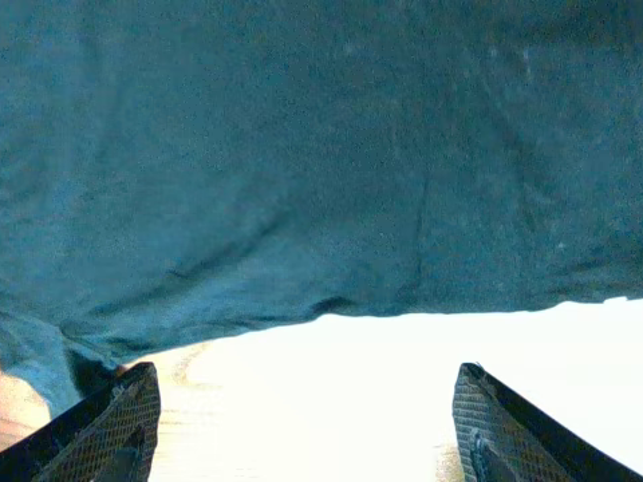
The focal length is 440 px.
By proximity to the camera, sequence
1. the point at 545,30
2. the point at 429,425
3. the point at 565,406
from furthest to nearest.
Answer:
the point at 429,425, the point at 565,406, the point at 545,30

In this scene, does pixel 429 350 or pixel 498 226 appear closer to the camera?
pixel 498 226

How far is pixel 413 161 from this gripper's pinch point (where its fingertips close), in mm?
125

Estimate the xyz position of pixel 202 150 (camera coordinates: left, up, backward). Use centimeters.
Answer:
(6.1, 4.6, -22.1)

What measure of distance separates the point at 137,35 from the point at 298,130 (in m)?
0.09

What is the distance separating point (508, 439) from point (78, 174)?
10.49 inches

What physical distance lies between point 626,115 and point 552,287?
0.248 feet

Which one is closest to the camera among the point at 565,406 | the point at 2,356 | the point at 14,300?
the point at 565,406

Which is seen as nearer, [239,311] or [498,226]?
[498,226]

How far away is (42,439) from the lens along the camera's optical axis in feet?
0.20

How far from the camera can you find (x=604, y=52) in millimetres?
153

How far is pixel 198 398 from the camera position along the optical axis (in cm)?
31.6

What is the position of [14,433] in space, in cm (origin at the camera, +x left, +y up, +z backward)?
(33.1, -20.7, -45.2)

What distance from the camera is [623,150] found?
164mm

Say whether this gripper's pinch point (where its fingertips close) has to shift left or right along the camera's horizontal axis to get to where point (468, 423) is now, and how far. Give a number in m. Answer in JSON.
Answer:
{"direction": "right", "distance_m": 0.033}

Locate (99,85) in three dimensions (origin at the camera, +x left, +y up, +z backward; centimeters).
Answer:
(11.7, 8.3, -22.4)

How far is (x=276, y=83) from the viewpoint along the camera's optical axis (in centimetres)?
19.4

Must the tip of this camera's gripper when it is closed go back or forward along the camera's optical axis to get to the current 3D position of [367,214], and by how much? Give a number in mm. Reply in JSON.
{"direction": "forward", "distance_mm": 114}

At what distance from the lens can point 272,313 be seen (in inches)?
10.06

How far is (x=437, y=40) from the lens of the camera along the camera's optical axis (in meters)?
0.17

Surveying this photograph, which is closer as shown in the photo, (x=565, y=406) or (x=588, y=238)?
(x=588, y=238)

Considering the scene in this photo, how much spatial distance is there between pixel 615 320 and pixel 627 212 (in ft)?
0.17

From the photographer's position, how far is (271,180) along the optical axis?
21.6 cm

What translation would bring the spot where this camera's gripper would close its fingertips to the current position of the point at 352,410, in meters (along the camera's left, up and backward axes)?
(-0.023, -0.071, -0.176)

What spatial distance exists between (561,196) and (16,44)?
11.14 inches

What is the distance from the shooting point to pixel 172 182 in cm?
23.6

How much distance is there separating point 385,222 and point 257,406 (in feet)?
0.56
